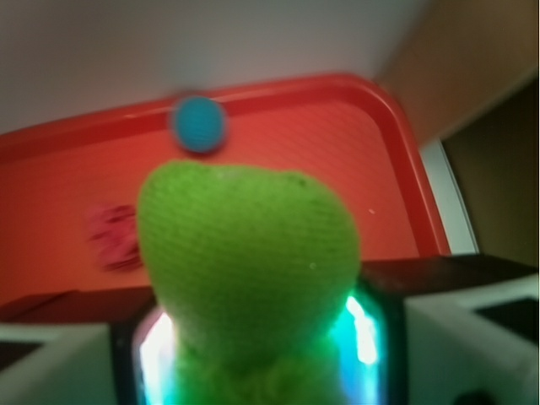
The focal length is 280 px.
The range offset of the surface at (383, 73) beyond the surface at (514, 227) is 5 centimetres.
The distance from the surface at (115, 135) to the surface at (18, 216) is 10 centimetres.
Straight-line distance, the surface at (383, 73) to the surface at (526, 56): 13 centimetres.
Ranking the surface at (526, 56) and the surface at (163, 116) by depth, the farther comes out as the surface at (163, 116).
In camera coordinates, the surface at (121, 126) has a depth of 22 centimetres.
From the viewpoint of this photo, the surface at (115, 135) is 23 centimetres away.
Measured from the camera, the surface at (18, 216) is 21 centimetres away.
